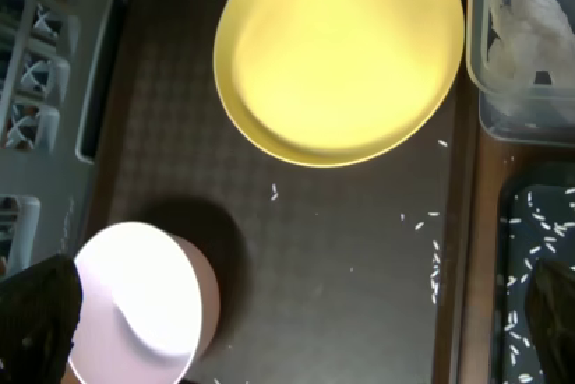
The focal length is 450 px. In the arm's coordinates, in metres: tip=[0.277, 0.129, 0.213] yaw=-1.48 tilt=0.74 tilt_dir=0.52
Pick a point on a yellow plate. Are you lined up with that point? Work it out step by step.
Yellow plate: pixel (339, 37)
Where the gripper would land, going straight down: (418, 257)
Offset right in the image ≈ -0.050 m
Offset up in the image ≈ 0.160 m
Image right, in the arm's axes = (cos(yaw), sin(yaw)) = (cos(-1.48), sin(-1.48)) = (0.091, -0.996)
Image up, in the arm's axes = (-sin(yaw), cos(yaw)) = (0.996, 0.091)
Move = offset right × image right + offset up × image up = -0.050 × (0.091, -0.996) + 0.160 × (0.996, 0.091) = (0.155, 0.064) m
Goal = tip + move = (0.277, 0.129) + (0.155, 0.064) = (0.432, 0.193) m
Distance to move = √(0.155² + 0.064²) = 0.168 m
Lined up (within 0.02 m)? 0.168 ≥ 0.02, so no
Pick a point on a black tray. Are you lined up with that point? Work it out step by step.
Black tray: pixel (544, 182)
Where the gripper would land, going straight down: (418, 257)
Offset right in the image ≈ 0.078 m
Offset up in the image ≈ 0.046 m
Image right, in the arm's axes = (cos(yaw), sin(yaw)) = (cos(-1.48), sin(-1.48)) = (0.091, -0.996)
Image up, in the arm's axes = (-sin(yaw), cos(yaw)) = (0.996, 0.091)
Move = offset right × image right + offset up × image up = 0.078 × (0.091, -0.996) + 0.046 × (0.996, 0.091) = (0.053, -0.074) m
Goal = tip + move = (0.277, 0.129) + (0.053, -0.074) = (0.330, 0.055) m
Distance to move = √(0.053² + (-0.074)²) = 0.091 m
Lined up (within 0.02 m)? 0.091 ≥ 0.02, so no
